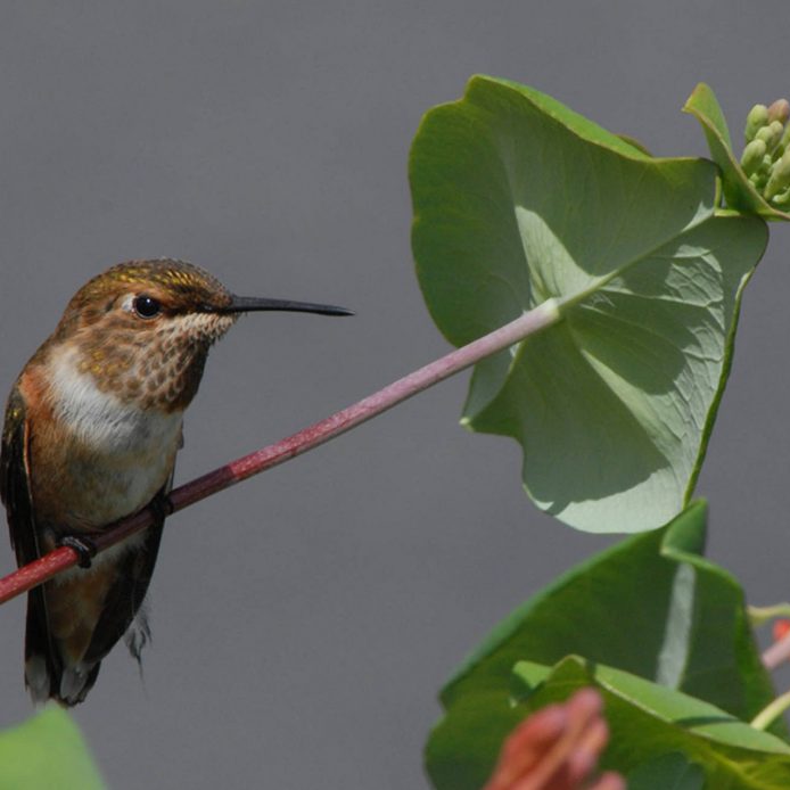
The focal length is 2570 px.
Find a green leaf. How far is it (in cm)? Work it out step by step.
Location: (601, 282)
Edges: (484, 76), (671, 517)
Size in pixels = √((671 - 484)² + (517 - 76)²) = 479 px
Actual size ≈ 6.2 cm
Depth = focal length · actual size / size in pixels = 2570 · 6.2 / 479 = 33.3 cm
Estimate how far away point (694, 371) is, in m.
0.329
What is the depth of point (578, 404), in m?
0.348
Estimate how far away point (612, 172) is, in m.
0.319
